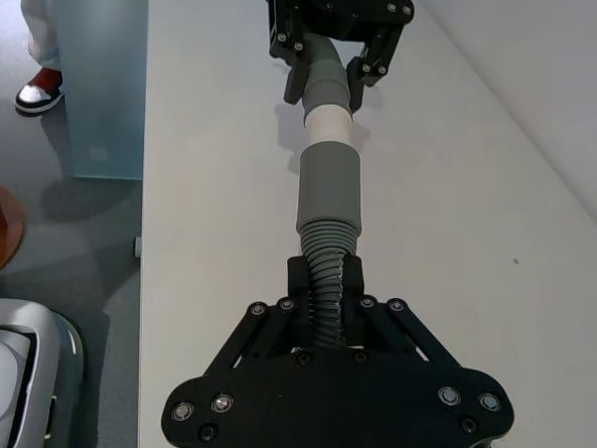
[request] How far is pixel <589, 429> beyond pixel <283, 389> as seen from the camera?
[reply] My estimate is 17cm.
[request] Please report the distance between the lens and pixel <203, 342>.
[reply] I'd say 24cm.
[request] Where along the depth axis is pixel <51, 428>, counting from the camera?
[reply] The depth is 69cm.
